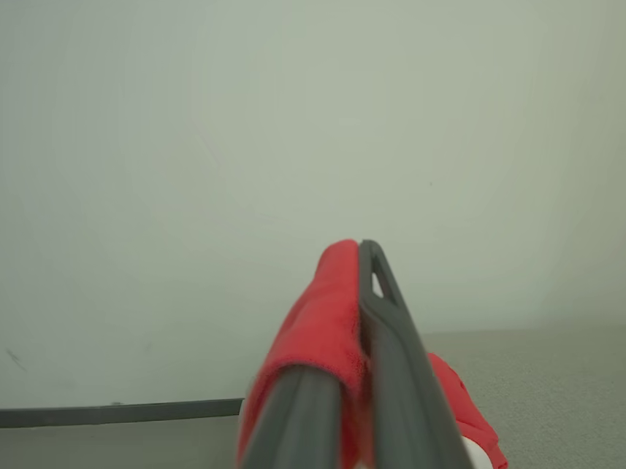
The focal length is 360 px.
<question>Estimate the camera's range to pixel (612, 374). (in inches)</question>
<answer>approx. 22.8 inches</answer>
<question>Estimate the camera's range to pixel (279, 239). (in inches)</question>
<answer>approx. 30.8 inches</answer>
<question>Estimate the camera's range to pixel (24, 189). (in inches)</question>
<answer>approx. 26.7 inches</answer>
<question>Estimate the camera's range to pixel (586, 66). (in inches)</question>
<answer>approx. 30.6 inches</answer>
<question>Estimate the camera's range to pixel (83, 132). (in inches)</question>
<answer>approx. 26.4 inches</answer>
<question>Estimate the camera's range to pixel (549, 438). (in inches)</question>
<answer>approx. 16.8 inches</answer>
